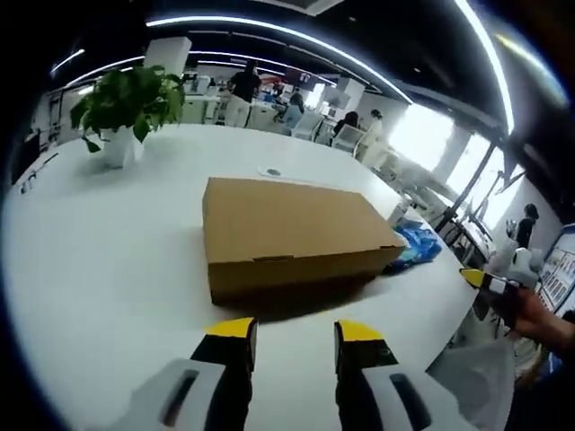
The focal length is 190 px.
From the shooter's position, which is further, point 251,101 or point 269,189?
point 251,101

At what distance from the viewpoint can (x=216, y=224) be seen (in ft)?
0.606

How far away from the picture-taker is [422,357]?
21.5 centimetres

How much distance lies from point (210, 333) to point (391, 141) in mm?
5106

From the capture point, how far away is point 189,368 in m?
0.052

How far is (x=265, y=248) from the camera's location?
182 mm

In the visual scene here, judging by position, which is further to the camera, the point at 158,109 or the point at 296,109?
the point at 296,109

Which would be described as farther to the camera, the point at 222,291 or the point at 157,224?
the point at 157,224

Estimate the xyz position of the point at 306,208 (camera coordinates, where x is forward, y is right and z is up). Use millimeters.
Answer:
(255, 15, 33)

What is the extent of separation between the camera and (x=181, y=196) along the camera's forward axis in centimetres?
33.3

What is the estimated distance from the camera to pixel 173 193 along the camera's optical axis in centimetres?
33.1

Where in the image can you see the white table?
(108, 260)

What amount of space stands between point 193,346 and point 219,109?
301.9 centimetres

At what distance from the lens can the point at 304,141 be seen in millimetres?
1015

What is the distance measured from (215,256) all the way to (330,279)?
16.1cm

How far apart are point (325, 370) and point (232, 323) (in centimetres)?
16.0

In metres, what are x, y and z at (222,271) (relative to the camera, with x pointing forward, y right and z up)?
(0.163, -0.068, -0.035)

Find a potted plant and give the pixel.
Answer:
[126, 112]

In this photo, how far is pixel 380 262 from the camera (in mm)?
276

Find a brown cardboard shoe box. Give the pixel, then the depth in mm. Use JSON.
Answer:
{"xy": [292, 236], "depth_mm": 207}
